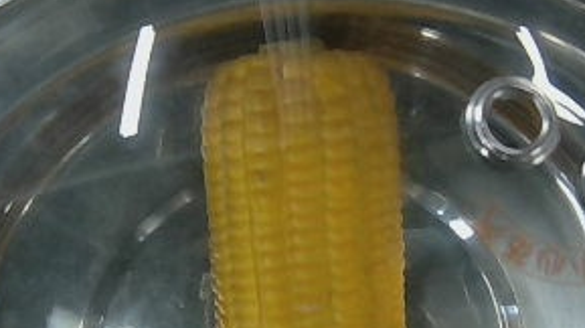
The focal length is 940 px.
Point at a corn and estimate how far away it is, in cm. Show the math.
Location: (300, 122)
Edges: (210, 250), (402, 236)
Size in pixels = sqrt((402 - 210)^2 + (250 - 236)^2) = 193 px
Actual size ≈ 4.8 cm
Distance = focal length * actual size / size in pixels = 940 * 4.8 / 193 = 23.4 cm
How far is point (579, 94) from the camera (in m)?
0.21
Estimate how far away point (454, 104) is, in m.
0.24
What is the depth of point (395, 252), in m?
0.23
